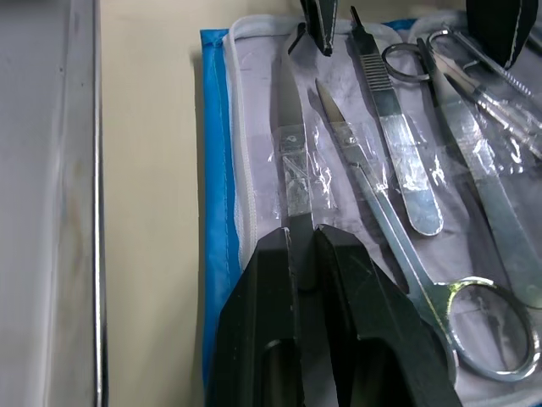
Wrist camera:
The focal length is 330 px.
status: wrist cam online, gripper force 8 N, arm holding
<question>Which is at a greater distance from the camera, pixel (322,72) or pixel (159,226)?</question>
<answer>pixel (322,72)</answer>
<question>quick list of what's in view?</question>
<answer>scissors, tweezers, other metal tools, fabric case, metal tray, black gripper</answer>
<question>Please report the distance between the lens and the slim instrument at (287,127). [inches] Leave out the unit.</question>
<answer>4.9</answer>
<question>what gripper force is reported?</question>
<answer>8 N</answer>
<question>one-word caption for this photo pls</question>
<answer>Instruments</answer>
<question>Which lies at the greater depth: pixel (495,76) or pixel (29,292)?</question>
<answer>pixel (495,76)</answer>
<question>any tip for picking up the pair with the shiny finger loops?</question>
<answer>grip by the handles, avoid the pointed tip</answer>
